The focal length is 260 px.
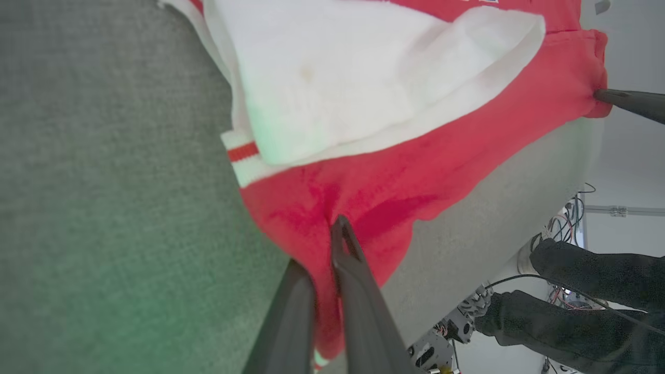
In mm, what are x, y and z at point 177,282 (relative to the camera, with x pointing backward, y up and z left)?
(-95, -41, 59)

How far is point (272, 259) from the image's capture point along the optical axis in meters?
0.114

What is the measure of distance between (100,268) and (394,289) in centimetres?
14.7

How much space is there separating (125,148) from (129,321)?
62 millimetres

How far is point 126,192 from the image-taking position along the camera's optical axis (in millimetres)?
87

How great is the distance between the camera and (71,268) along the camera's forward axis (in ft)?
0.261

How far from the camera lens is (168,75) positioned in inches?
3.61

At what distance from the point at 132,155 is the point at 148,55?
3.6 centimetres

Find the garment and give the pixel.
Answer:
(416, 172)

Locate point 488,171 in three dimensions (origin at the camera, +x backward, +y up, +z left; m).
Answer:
(-0.197, 0.004, -0.120)

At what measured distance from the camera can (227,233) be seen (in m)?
0.103

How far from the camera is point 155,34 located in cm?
9.0

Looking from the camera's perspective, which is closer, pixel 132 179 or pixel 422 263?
pixel 132 179

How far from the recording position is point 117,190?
85mm

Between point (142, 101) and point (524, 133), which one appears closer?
point (142, 101)

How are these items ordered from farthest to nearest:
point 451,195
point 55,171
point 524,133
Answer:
point 524,133 → point 451,195 → point 55,171

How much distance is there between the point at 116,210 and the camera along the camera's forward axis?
8.5 cm
